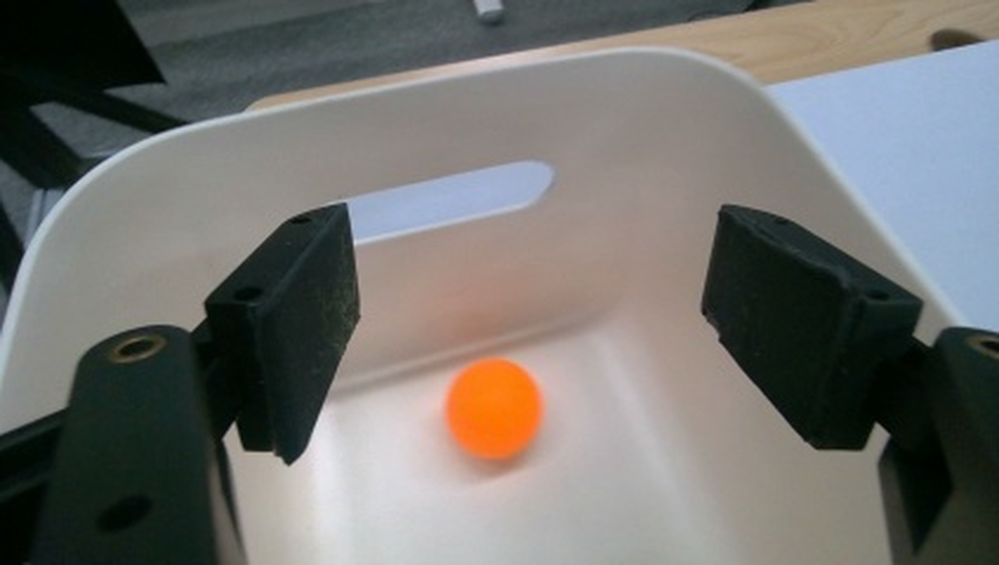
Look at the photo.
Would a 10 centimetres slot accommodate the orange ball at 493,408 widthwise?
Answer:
yes
